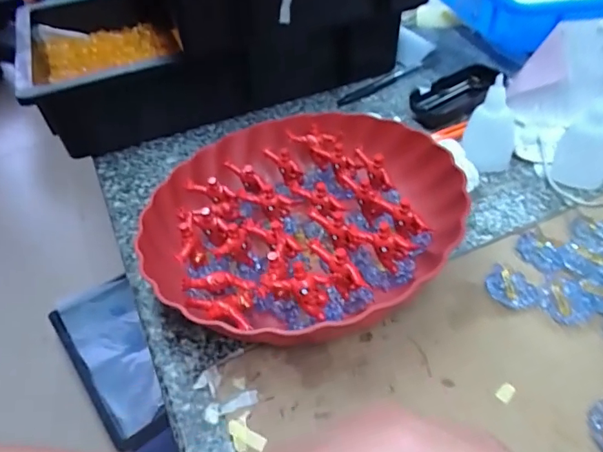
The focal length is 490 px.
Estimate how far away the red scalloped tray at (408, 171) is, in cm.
39.1
